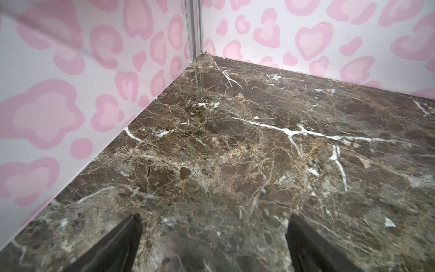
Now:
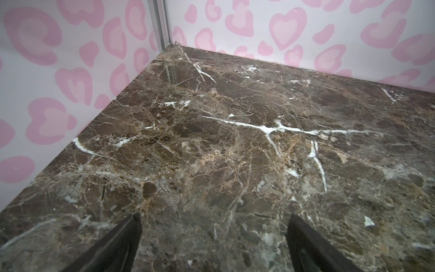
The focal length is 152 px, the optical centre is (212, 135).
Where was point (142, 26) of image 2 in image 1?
[180, 38]
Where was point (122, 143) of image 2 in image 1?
[163, 134]
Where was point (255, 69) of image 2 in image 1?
[279, 77]
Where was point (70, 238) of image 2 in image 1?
[125, 202]
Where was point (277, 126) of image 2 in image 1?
[300, 129]
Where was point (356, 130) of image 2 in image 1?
[382, 139]
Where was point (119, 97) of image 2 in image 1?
[159, 97]
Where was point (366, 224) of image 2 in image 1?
[386, 224]
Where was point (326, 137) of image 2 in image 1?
[349, 143]
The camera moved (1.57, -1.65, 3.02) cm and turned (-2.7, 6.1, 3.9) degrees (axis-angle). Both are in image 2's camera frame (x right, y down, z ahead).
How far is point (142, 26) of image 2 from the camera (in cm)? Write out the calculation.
In image 1: (180, 38)
Lens distortion: small, but non-square pixels can throw off triangulation
Estimated depth ≈ 34.1 cm
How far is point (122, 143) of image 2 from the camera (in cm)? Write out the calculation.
In image 1: (163, 134)
Lens distortion: small
Corrected for the turn = (163, 134) rotated by (2.7, -6.1, -3.9) degrees = (144, 131)
Disparity in x = 144 - 122 = 22 px
Pixels from centre = 144 - 212 = -68 px
Depth = (focal length · move right - pixels from centre · move ahead) / disparity = (152 · 1.57 - (-68) · 3.02) / 22 = (238.64 - (-205.36)) / 22 = 444 / 22 = 20.2 cm
